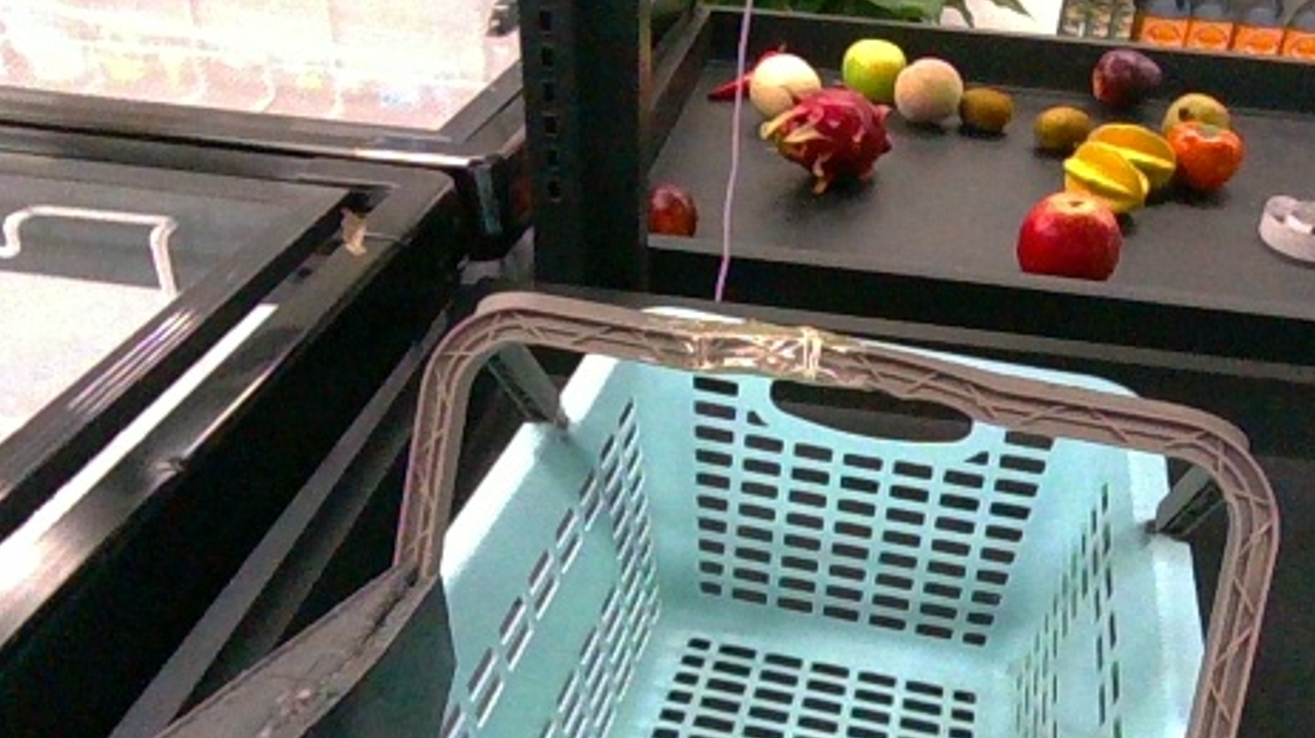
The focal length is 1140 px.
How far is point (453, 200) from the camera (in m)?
0.867
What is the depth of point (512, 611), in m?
0.485
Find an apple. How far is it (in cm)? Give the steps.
Position in the image: (1069, 237)
Edges: (1021, 229), (1120, 240)
Size in the image = sqrt((1120 - 1021)^2 + (240 - 229)^2) = 100 px
Physical size: about 9.4 cm
Distance from the camera = focal length * physical size / size in the image = 1140 * 9.4 / 100 = 107.2 cm
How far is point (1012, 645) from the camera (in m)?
0.671
